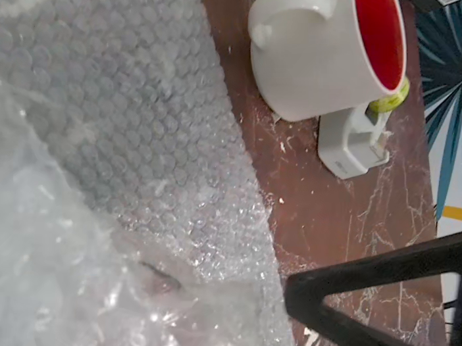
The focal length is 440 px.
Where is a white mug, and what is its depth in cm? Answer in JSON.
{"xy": [328, 29], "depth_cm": 27.3}
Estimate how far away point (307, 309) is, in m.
0.175
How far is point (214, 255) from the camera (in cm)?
28.1
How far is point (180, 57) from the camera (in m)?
0.273
